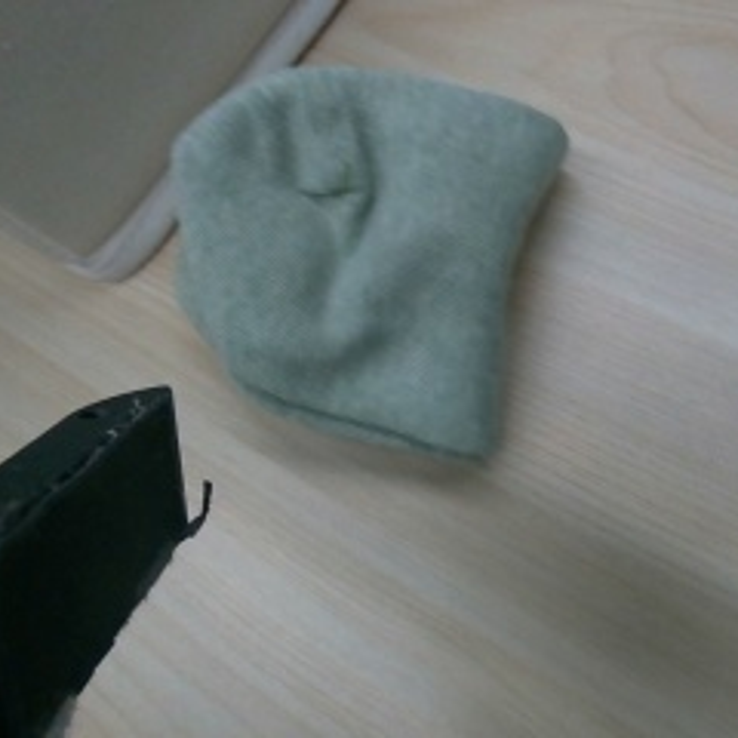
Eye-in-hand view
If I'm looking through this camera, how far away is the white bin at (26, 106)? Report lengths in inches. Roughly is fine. 6 in
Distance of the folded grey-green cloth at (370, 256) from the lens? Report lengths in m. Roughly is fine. 0.14 m
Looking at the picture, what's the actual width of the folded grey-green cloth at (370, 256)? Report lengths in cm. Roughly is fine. 7 cm
